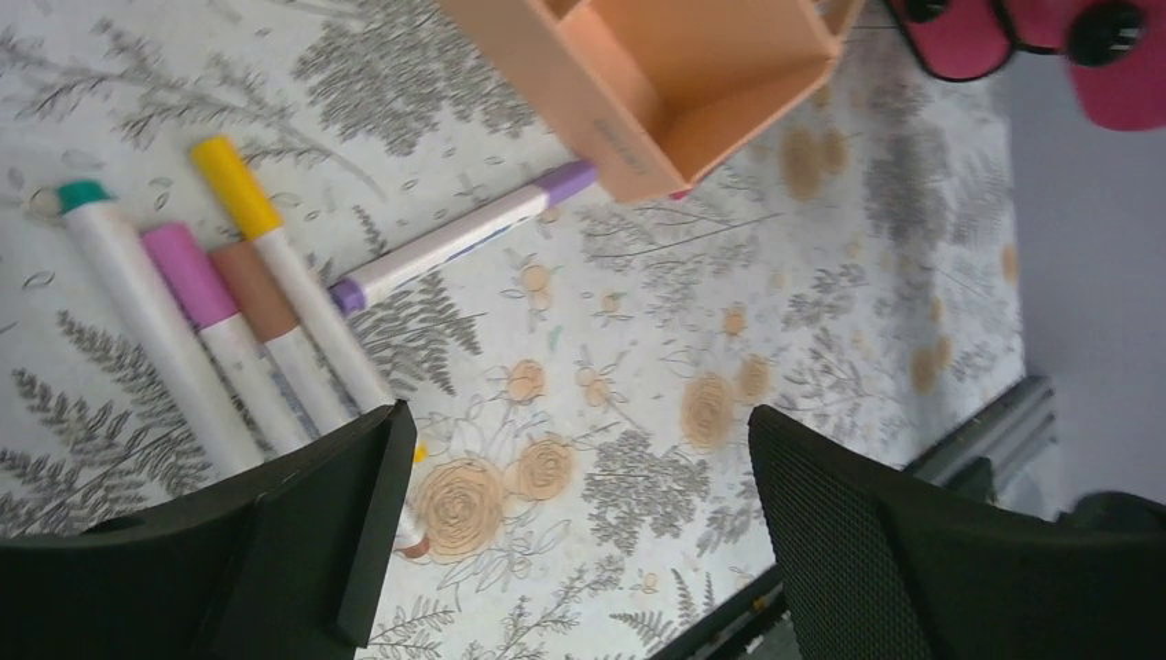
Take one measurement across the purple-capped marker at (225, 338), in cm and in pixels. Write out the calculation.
Actual size ≈ 1.3 cm
Edge pixels: (208, 349), (246, 325)
Size in pixels = √((246 - 208)² + (349 - 325)²) = 45 px
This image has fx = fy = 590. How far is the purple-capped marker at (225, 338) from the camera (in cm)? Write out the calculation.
Distance = focal length · actual size / size in pixels = 590 · 1.3 / 45 = 17.0 cm
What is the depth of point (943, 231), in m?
0.497
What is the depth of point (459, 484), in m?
0.233
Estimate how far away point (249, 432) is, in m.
0.184
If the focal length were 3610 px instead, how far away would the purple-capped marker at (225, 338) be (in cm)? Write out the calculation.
Distance = focal length · actual size / size in pixels = 3610 · 1.3 / 45 = 104.3 cm
